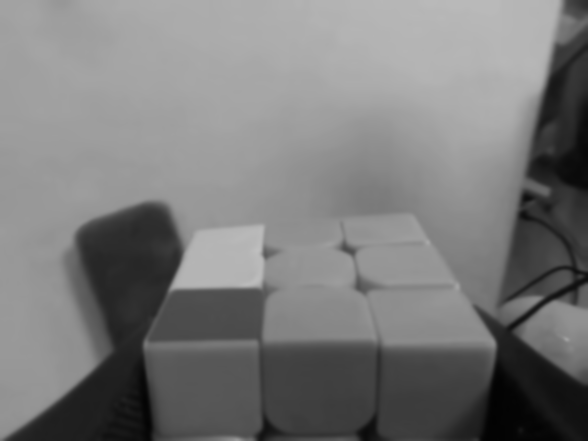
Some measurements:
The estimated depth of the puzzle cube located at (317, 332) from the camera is 8.7 centimeters.
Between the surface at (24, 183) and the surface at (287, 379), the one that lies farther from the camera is the surface at (24, 183).
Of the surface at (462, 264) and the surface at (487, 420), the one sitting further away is the surface at (462, 264).
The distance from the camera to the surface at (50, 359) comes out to 31.6 centimeters.
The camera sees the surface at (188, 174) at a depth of 35.5 centimeters.
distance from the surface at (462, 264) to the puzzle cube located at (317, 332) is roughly 29.2 centimeters
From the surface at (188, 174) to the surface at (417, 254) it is 26.3 centimeters.
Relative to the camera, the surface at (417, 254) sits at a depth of 11.2 centimeters.
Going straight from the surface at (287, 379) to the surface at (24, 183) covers 30.7 centimeters.
